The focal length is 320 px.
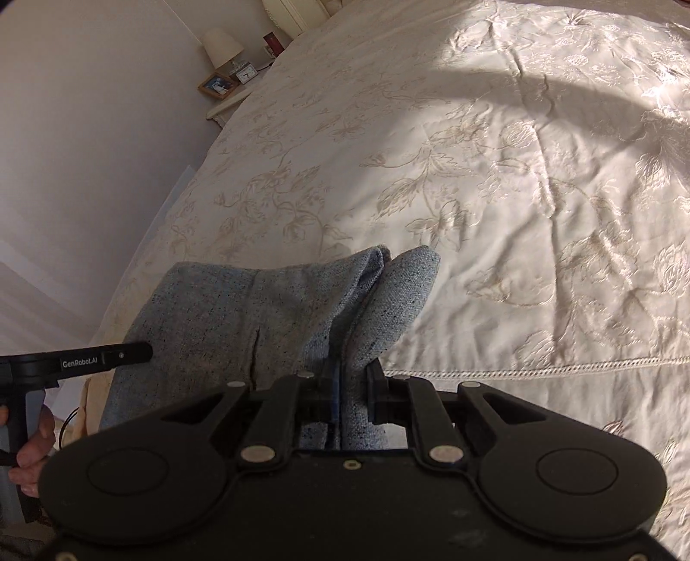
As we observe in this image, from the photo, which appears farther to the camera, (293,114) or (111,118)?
(111,118)

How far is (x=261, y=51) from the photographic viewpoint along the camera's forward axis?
4.868 feet

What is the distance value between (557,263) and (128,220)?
63.33 inches

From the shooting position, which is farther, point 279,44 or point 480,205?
point 279,44

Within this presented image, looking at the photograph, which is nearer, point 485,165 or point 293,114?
point 485,165

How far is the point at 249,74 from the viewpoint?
1.470m

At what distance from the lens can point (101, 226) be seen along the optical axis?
1.091 metres

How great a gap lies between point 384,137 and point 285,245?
0.241 meters

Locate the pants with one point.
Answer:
[241,315]

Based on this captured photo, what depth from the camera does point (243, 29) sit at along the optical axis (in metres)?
1.366

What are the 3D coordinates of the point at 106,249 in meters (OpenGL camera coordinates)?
(-1.123, 0.165, -1.121)

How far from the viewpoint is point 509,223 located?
1.052 ft

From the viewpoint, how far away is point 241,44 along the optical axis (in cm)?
144.9

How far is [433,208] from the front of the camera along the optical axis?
373 mm

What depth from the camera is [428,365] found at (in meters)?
0.290

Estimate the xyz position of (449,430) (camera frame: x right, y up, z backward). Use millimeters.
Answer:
(21, -33, -66)

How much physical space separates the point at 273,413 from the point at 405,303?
0.097 metres

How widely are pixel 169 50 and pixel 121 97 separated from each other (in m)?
0.482
